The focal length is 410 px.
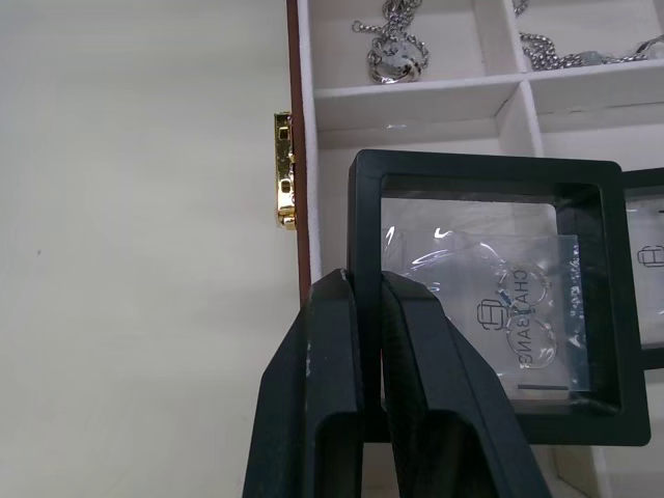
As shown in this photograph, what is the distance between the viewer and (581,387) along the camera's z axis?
0.101 m

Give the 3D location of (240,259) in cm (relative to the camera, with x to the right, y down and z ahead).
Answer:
(-3.6, 0.5, 15.9)

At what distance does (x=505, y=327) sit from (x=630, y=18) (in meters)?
0.158

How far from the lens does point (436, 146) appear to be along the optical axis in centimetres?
16.1

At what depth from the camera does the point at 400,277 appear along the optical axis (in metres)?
0.096

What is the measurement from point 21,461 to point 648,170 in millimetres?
240

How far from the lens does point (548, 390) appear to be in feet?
0.329

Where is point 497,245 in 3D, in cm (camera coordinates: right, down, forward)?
(4.3, 0.0, 10.6)

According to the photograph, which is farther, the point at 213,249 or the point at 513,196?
the point at 213,249

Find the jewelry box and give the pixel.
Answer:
(294,62)

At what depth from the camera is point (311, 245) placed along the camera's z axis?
117 millimetres

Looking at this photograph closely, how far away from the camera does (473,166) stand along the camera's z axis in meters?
0.100

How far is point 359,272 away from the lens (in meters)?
0.094

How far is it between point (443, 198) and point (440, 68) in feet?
0.277

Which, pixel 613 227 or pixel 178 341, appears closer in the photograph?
pixel 613 227

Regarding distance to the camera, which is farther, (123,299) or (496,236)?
(123,299)

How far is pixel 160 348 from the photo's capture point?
153mm
